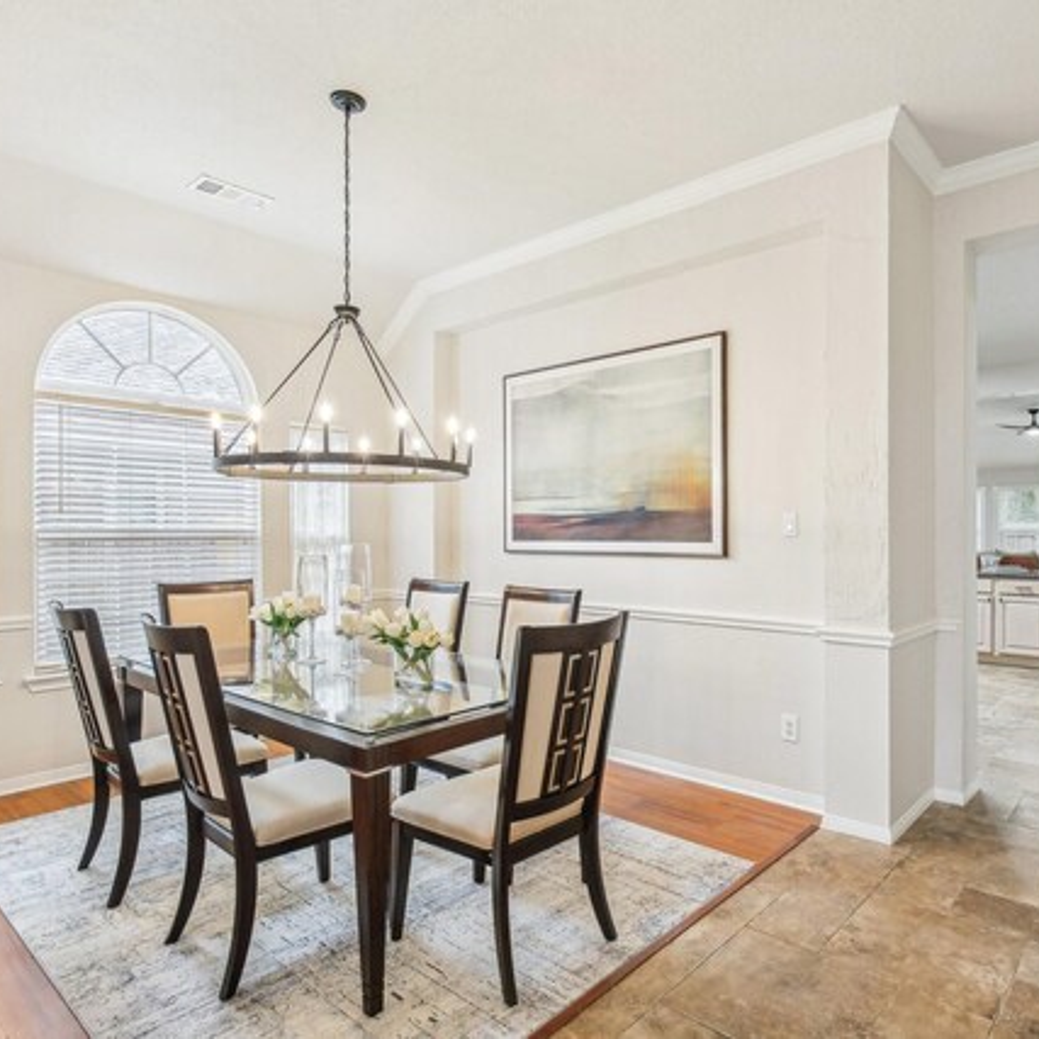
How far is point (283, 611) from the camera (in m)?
3.01
